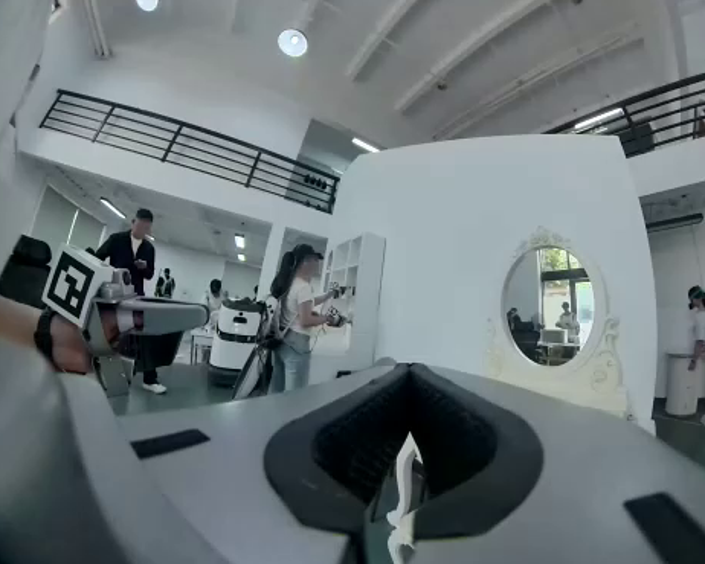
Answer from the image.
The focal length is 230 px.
As far as I can tell, the point at column 432, row 192 is 1.69 m from the camera.
The real-world distance between the point at column 586, row 78 and the point at column 299, row 58 is approximately 6.24 m.
Taking depth into account, the point at column 620, row 276 and the point at column 432, row 192 are 1.44 m apart.
From the viewpoint of this photo, the point at column 446, row 275 is 1.43 m away.
The scene depth at the point at column 521, row 166 is 0.98 m.
The point at column 620, row 276 sits 0.52 m from the camera.
